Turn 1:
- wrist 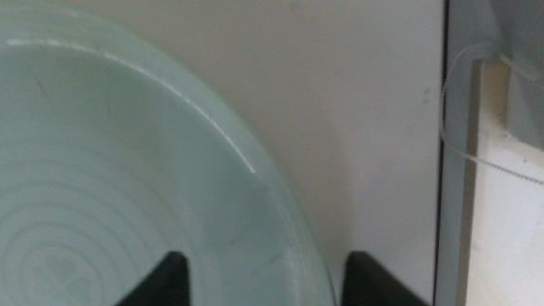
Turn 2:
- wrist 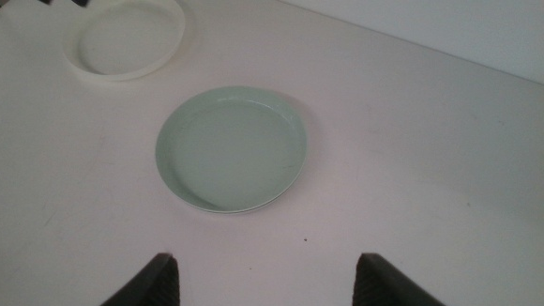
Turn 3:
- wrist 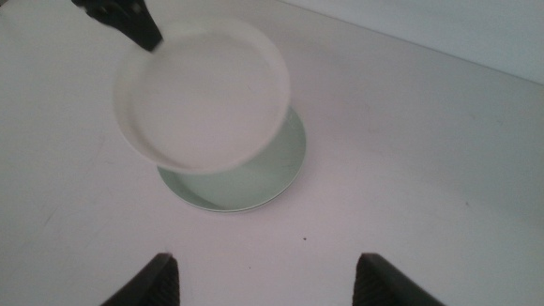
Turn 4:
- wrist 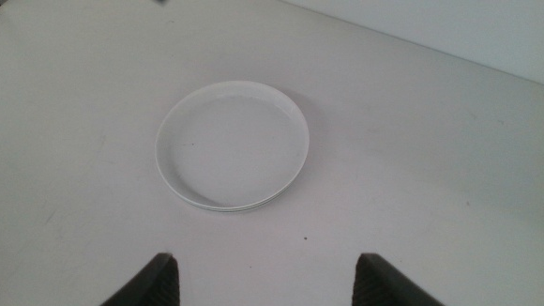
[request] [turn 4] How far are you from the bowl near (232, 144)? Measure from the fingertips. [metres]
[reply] 0.42 metres.
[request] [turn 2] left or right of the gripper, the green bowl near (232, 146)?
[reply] Left.
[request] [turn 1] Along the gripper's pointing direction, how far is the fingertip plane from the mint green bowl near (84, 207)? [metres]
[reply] 0.04 metres.
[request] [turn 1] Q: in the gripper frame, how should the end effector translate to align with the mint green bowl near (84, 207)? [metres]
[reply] 0.07 metres to the left, then 0.00 metres up.
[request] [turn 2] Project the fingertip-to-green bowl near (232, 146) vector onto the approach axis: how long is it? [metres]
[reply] 0.41 metres.
